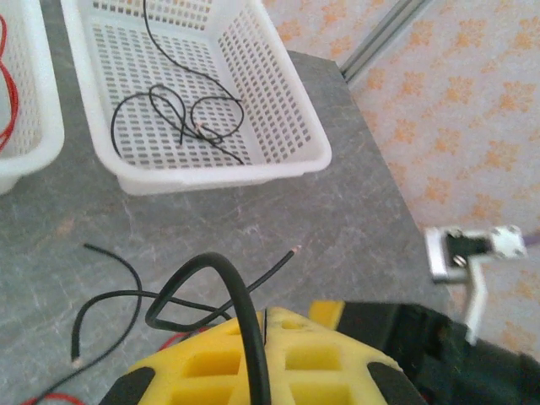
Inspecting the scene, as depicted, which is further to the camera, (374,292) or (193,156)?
(374,292)

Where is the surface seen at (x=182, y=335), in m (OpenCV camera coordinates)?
(-0.083, 0.131, 0.328)

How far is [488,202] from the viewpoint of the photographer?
57.6 centimetres

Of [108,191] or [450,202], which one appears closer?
[108,191]

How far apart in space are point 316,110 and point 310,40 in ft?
0.54

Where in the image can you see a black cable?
[211, 257]

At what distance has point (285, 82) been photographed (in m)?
0.45

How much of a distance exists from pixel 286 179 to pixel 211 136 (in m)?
0.13

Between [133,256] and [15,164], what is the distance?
145mm

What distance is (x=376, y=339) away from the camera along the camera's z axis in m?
0.21

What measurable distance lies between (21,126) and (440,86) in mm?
661

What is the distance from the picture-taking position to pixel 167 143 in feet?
1.35

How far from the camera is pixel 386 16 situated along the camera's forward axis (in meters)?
0.67

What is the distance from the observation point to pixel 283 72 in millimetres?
448

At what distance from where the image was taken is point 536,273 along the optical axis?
1.731 ft

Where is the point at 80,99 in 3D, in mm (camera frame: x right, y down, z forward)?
(-218, -123, 387)

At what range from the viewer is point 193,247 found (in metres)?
0.38
